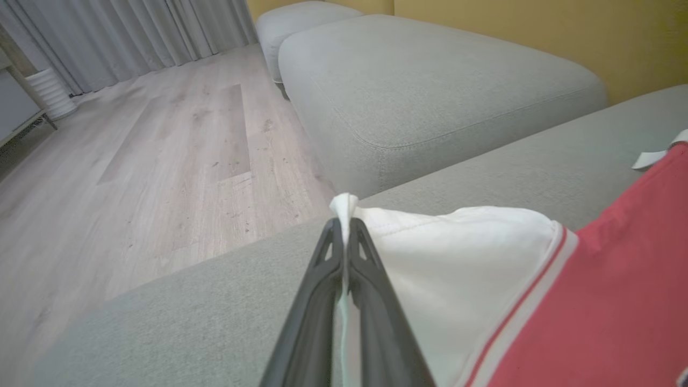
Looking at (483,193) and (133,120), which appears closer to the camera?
(483,193)

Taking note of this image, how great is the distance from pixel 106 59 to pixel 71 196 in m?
2.349

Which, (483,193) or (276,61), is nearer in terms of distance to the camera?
(483,193)

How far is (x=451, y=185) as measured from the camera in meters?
0.300

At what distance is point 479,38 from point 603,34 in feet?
0.893

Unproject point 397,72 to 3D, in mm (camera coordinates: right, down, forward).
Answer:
(118, -292, 574)

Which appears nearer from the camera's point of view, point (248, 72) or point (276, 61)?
point (276, 61)

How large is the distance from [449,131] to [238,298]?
1.324ft

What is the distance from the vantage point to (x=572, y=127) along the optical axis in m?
0.355

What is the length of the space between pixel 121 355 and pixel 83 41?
3646 mm

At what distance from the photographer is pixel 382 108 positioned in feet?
1.619

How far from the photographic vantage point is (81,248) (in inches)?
34.58

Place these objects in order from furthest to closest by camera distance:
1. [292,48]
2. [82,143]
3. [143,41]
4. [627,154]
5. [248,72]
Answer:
[143,41] → [248,72] → [82,143] → [292,48] → [627,154]

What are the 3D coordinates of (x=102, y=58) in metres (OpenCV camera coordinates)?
(-2.450, -1.498, 2.542)

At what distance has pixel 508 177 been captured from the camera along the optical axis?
288mm

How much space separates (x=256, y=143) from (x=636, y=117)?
1204 millimetres

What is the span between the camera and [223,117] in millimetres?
1494

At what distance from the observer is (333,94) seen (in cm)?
61.5

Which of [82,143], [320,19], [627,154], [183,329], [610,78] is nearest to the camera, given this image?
[183,329]

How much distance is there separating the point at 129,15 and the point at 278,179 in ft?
9.579

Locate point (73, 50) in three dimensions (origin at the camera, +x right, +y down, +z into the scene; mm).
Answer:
(-2653, -1523, 2407)

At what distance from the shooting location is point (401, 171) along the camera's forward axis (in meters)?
0.441

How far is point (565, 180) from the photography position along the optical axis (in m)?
0.262
